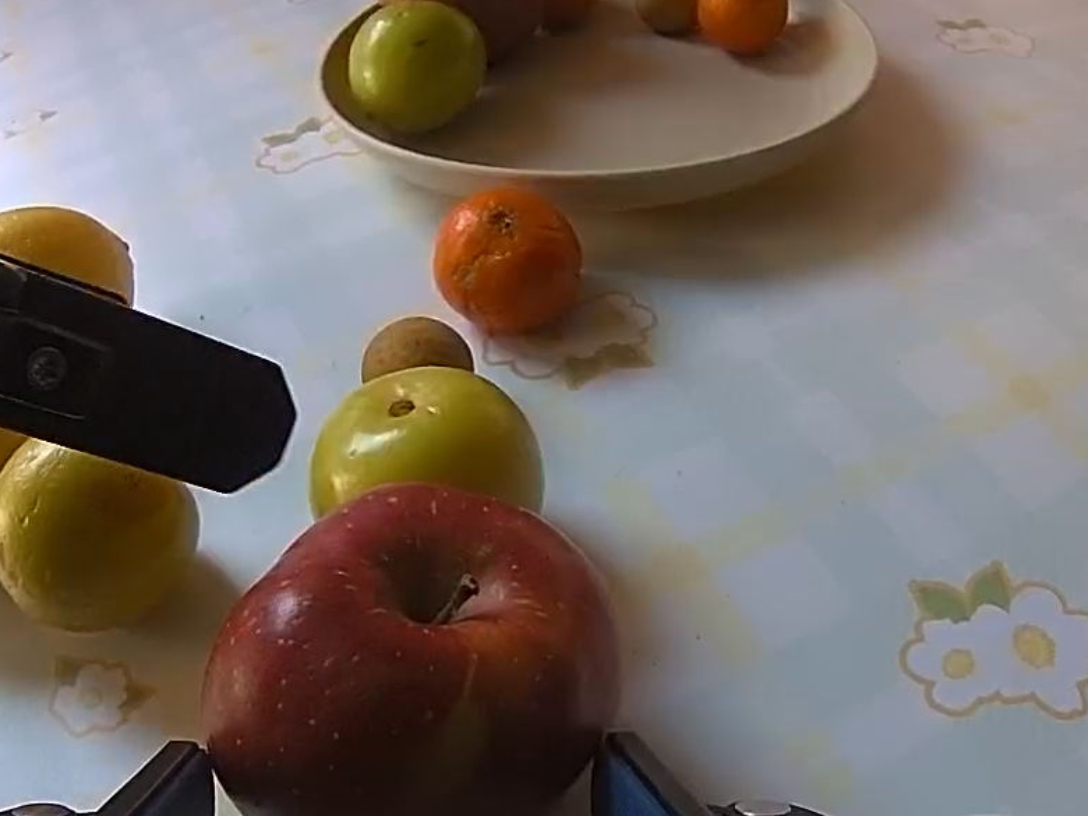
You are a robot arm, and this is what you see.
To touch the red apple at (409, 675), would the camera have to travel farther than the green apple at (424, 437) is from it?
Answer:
no
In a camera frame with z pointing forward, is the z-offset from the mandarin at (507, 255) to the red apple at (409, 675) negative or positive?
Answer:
negative
